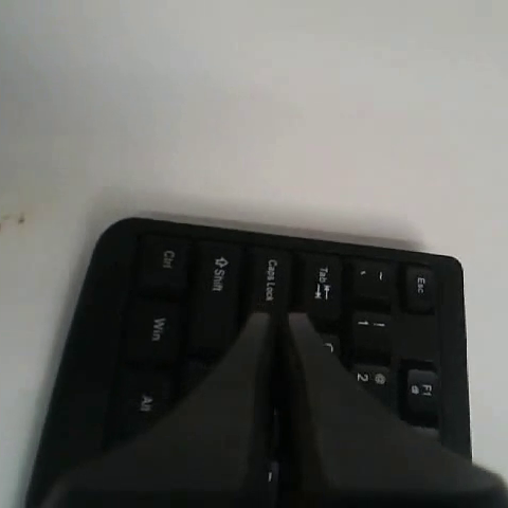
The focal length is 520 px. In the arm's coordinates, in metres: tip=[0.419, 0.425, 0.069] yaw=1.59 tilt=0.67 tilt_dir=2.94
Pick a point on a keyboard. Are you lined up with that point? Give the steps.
Keyboard: pixel (171, 290)
Going straight down, the gripper lands at: (233, 382)
Offset right in the picture ≈ -0.025 m
Offset up in the picture ≈ 0.030 m
Picture right, in the arm's axes = (cos(yaw), sin(yaw)) = (cos(1.59), sin(1.59)) = (-0.019, 1.000)
Picture up, in the arm's axes = (-sin(yaw), cos(yaw)) = (-1.000, -0.019)
Move = offset right · picture right + offset up · picture up = -0.025 · (-0.019, 1.000) + 0.030 · (-1.000, -0.019) = (-0.030, -0.026) m
Target = tip + move = (0.419, 0.425) + (-0.030, -0.026) = (0.389, 0.399) m
Distance to move = √((-0.030)² + (-0.026)²) = 0.040 m
Lined up (within 0.02 m)? 0.040 ≥ 0.02, so no
